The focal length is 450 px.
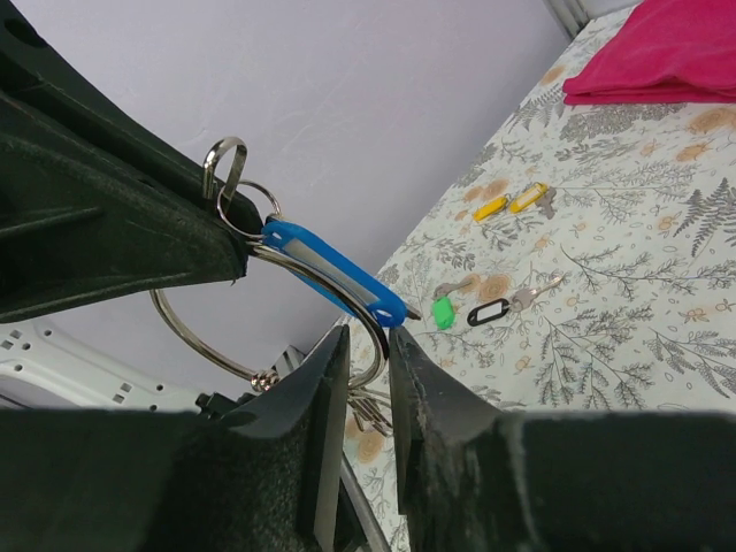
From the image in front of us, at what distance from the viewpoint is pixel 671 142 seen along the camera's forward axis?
0.41m

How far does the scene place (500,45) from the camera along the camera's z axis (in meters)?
0.73

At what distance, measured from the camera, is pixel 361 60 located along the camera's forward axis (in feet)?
2.19

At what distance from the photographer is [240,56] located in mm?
615

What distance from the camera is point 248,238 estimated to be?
121 millimetres

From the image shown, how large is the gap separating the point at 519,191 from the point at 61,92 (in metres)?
0.51

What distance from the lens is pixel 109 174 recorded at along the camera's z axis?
10.6 centimetres

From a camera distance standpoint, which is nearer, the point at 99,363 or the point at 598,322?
the point at 598,322

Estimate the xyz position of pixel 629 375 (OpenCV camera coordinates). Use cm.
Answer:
(17.6, 6.4, 30.5)

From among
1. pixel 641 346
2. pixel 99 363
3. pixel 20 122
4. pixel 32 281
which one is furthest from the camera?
pixel 99 363

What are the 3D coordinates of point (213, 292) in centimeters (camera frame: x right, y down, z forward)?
(-24.2, 1.8, 68.4)

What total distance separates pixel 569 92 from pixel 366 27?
306 millimetres

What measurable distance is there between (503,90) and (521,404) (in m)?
0.59

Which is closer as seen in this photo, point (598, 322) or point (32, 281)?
point (32, 281)

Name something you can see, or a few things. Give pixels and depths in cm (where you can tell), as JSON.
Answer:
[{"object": "dark oval clip", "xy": [489, 312], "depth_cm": 44.4}, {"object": "small silver key", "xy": [521, 299], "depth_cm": 42.5}, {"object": "keyring", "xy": [231, 188]}, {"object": "green tag", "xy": [442, 312], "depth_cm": 49.8}]

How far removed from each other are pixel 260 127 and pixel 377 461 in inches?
18.88

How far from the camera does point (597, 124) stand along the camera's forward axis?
513 millimetres

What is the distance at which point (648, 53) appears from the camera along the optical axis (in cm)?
47.8
